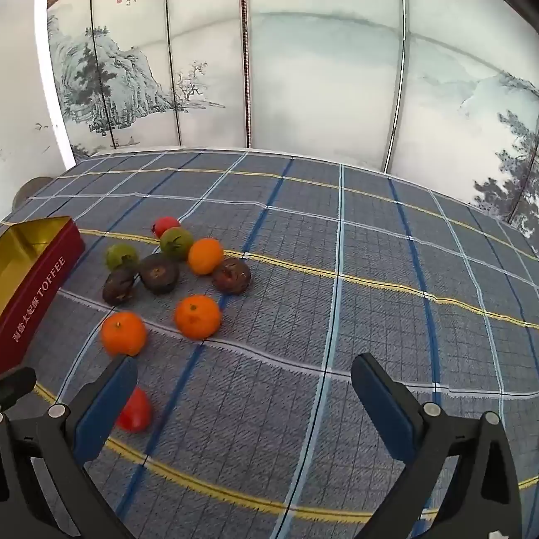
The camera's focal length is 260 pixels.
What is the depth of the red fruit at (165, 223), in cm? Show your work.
Real size ~ 3.2 cm
Opposite edges: (152, 232), (175, 218)
Size in the image = sqrt((175 - 152)**2 + (232 - 218)**2) = 27 px
Distance = focal length * real size / size in the image = 260 * 3.2 / 27 = 30.8 cm
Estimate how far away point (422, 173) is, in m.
0.625
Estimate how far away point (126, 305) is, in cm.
23.3
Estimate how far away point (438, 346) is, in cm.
18.4
